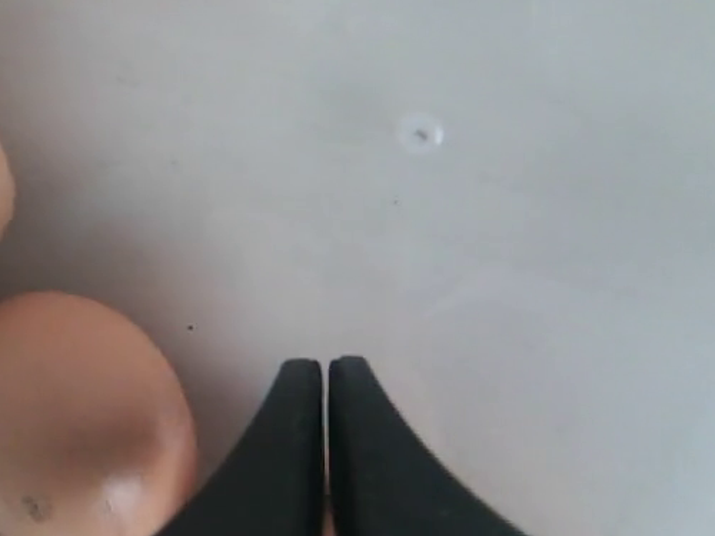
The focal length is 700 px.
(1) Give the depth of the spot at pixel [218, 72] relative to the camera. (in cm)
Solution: 13.0
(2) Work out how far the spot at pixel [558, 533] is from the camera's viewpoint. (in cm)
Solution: 16.8
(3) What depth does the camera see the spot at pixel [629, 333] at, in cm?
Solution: 14.6
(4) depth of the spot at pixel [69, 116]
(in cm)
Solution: 13.5
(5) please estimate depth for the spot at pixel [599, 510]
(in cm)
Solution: 16.5
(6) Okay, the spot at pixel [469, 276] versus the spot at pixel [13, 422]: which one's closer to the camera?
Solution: spot at pixel [13, 422]
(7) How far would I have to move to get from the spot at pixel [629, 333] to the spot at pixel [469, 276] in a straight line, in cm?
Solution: 3.3
